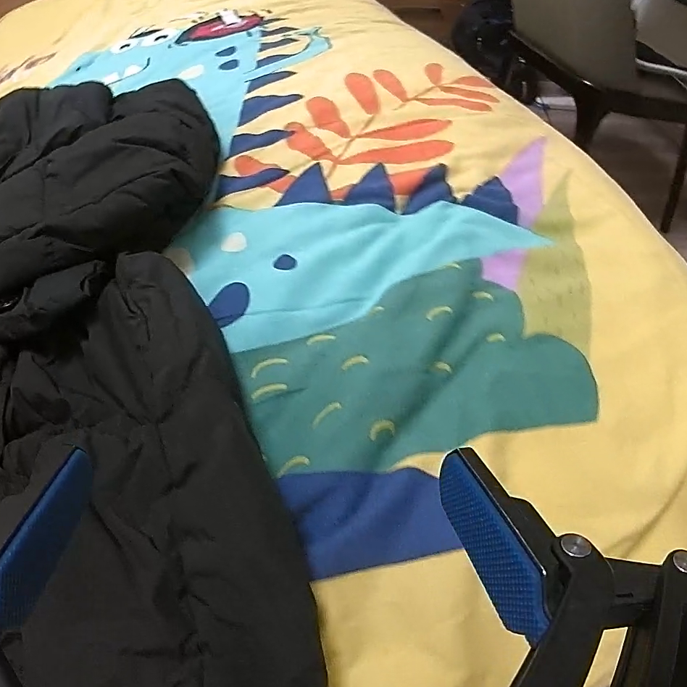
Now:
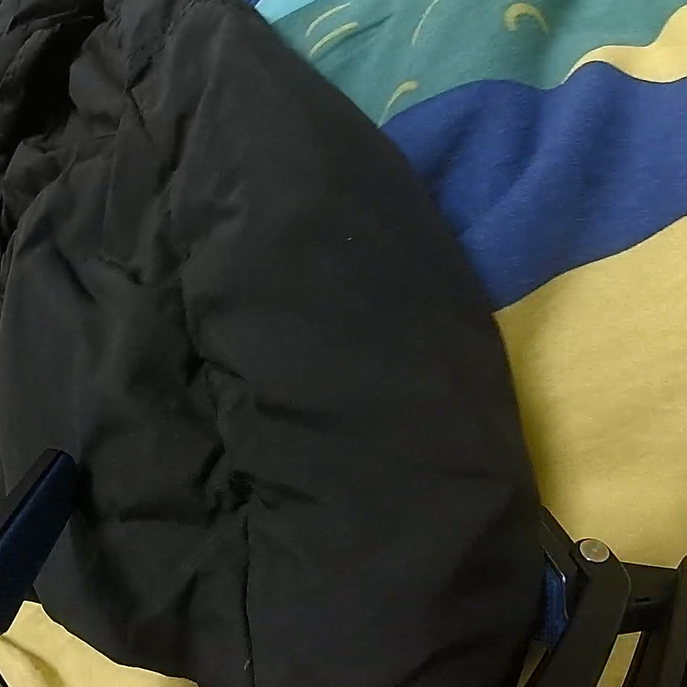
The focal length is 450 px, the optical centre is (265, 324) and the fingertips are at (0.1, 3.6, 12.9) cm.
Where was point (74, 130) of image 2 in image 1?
[77, 376]
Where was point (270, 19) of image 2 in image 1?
[231, 348]
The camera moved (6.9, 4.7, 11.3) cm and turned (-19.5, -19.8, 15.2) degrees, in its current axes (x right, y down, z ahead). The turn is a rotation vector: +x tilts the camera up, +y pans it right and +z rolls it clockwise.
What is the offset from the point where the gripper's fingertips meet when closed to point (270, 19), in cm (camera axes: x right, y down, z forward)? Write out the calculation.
Match in image 1: (231, 348)
Lens distortion: too large to triangulate
Depth ≈ 17.1 cm
Right of the camera ≈ 0.2 cm
Down from the camera ≈ -13.9 cm
From the fingertips = (right, down, depth) - fingertips = (0.2, -13.9, 17.1) - (0.1, 3.6, 12.9) = (0.1, -17.5, 4.2) cm
Would the fingertips close on that exact spot? no
